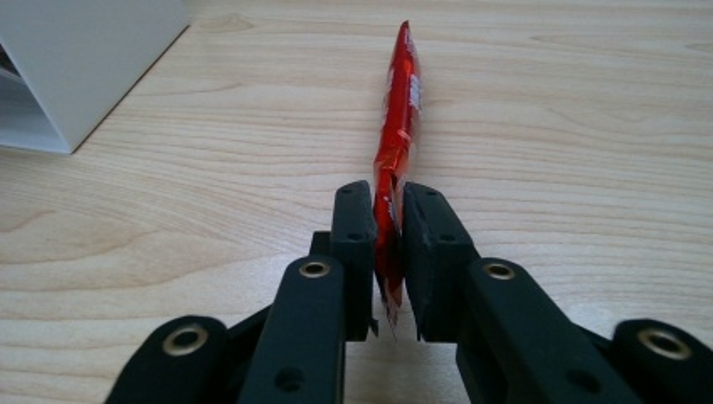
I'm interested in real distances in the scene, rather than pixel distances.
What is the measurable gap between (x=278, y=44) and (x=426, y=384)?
203mm

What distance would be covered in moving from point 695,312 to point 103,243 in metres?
0.210

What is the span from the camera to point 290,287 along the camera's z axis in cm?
6.6

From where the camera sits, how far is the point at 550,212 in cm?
13.8

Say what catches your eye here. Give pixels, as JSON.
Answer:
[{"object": "red packet", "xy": [399, 127]}]

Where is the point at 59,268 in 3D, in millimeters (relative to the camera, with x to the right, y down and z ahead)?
(-115, 26, 140)

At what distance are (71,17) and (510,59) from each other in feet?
0.717

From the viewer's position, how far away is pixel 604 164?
0.491 ft

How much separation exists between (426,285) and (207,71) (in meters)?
0.194

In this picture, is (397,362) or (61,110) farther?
(61,110)

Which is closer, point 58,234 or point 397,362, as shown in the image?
point 397,362

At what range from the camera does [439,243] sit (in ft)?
0.243

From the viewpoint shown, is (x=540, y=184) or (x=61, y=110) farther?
(x=61, y=110)

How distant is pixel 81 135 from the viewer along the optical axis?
18.1cm

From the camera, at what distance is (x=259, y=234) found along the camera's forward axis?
142mm

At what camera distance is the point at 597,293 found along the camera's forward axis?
0.118 metres

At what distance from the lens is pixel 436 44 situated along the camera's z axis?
0.694 ft

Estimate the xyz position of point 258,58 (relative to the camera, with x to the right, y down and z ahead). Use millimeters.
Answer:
(-58, -86, 217)
